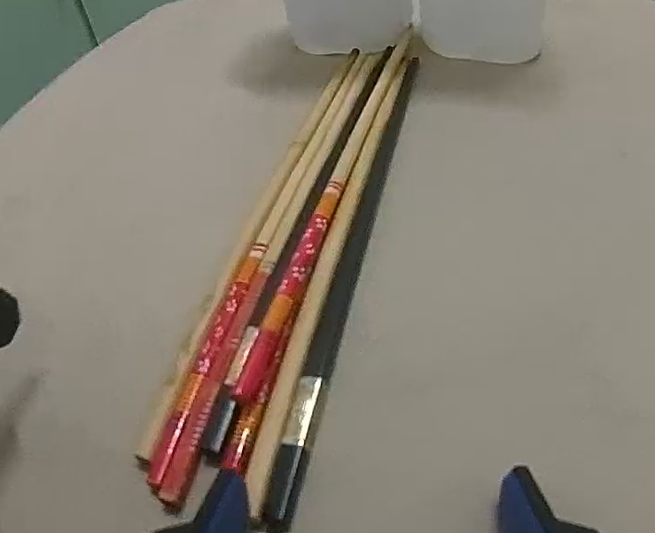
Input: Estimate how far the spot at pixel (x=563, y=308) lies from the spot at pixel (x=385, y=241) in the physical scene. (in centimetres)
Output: 6.3 centimetres
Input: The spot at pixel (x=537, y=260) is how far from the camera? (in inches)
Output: 6.5 inches
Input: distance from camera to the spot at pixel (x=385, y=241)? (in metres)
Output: 0.182 metres
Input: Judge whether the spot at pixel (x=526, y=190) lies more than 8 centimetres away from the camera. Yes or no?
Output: Yes
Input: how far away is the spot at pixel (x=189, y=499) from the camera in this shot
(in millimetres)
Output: 130 millimetres
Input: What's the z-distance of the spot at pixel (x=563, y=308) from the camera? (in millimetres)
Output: 151 millimetres
